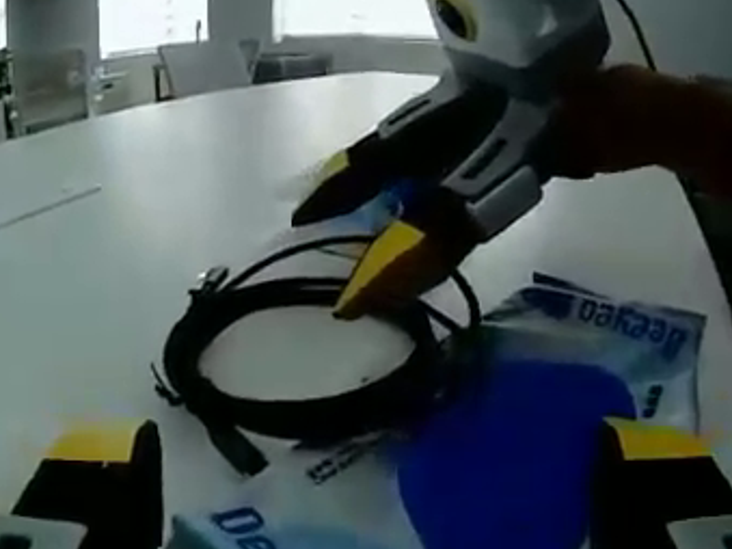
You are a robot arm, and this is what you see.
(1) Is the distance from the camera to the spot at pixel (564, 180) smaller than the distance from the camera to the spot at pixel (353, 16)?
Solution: yes
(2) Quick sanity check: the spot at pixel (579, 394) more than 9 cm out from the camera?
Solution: yes
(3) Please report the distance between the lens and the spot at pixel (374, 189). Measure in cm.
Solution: approximately 23 cm
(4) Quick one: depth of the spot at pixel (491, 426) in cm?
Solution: approximately 16 cm
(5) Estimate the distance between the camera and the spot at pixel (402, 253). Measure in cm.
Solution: approximately 18 cm
